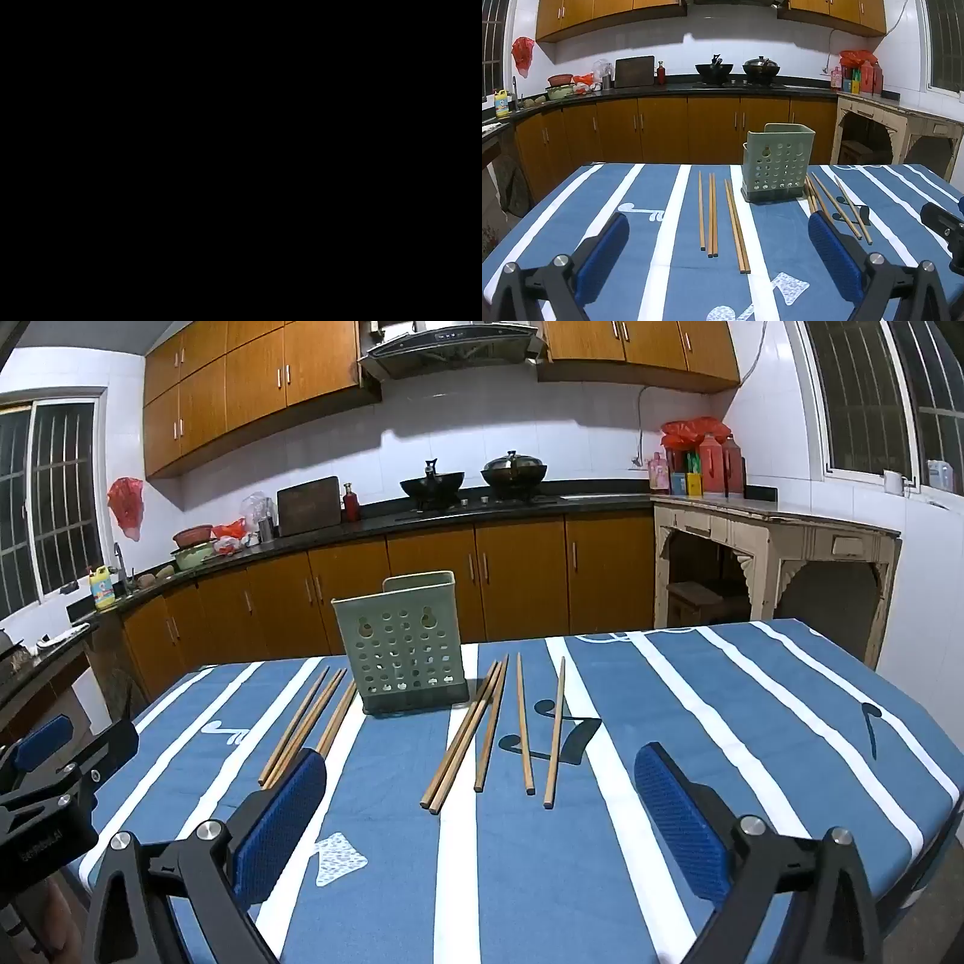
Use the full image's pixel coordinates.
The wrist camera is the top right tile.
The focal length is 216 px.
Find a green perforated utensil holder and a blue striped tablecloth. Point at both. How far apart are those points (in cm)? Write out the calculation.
Green perforated utensil holder: at (776, 164), depth ≈ 39.5 cm
Blue striped tablecloth: at (668, 294), depth ≈ 21.7 cm
Gap across the image ≈ 22.6 cm
Depth gap = 39.5 − 21.7 = 17.8 cm
Straight-line distance = √(gap across the image² + depth gap²) = √(22.6² + 17.8²) = 28.8 cm
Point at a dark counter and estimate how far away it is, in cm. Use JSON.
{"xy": [685, 88], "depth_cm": 151.3}
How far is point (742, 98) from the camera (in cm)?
149.8
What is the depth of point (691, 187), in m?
0.471
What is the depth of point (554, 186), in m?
1.391
